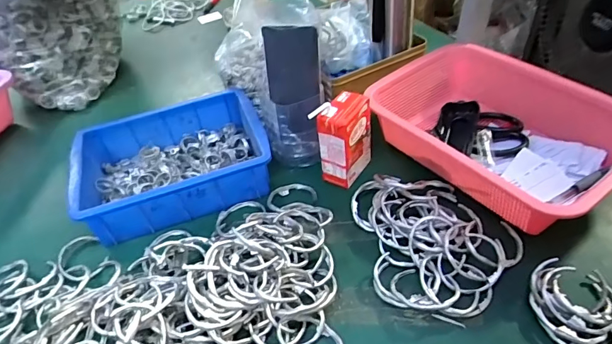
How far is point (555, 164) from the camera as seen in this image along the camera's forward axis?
0.49m

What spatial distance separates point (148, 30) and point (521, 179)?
820mm

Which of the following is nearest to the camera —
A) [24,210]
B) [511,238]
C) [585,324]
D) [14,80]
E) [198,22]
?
[585,324]

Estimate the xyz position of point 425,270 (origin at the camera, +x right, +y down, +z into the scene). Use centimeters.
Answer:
(12.9, 10.6, 44.7)

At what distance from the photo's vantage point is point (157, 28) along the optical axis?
0.94 m

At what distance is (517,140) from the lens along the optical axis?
1.746 feet

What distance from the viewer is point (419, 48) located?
0.66 metres

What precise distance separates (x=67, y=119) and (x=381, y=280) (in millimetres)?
614

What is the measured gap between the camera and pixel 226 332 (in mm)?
390

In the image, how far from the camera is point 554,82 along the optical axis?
23.99 inches

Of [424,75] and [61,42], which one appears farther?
[61,42]

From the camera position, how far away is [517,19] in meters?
1.52

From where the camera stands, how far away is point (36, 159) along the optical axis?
674mm

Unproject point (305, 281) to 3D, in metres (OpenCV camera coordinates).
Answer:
(0.000, 0.115, 0.437)

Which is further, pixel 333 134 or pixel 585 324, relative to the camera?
pixel 333 134

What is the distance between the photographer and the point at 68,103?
73.2cm

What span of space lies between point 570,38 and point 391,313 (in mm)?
581

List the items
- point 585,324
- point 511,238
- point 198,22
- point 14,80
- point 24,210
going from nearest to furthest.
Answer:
point 585,324 < point 511,238 < point 24,210 < point 14,80 < point 198,22

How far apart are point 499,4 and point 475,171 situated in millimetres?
1422

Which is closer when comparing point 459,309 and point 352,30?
point 459,309

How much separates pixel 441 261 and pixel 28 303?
45.1cm

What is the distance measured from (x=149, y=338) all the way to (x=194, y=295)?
65 millimetres

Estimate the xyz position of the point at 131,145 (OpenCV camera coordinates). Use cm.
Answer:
(-25.9, -3.9, 62.0)
